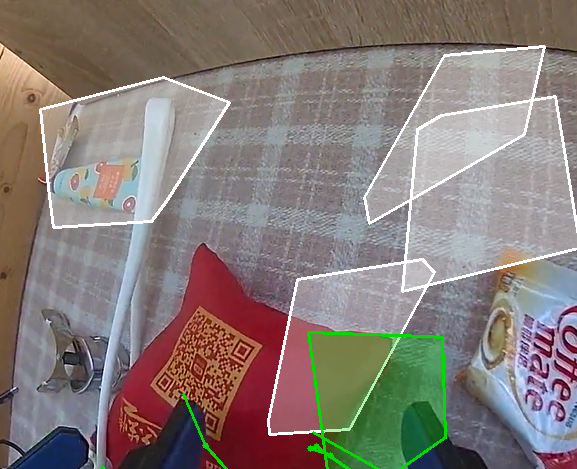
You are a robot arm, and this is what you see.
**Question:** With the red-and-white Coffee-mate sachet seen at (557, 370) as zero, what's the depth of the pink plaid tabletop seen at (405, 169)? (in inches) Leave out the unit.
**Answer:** 2.2

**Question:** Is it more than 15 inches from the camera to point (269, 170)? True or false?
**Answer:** False

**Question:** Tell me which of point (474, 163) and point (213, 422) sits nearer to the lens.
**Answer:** point (213, 422)

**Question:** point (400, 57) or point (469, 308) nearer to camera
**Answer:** point (469, 308)

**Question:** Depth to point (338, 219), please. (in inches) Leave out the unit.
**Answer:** 6.7

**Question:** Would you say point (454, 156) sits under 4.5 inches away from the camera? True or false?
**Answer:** False

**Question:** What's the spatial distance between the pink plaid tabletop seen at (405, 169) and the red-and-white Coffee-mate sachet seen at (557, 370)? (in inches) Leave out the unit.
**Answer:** 3.6

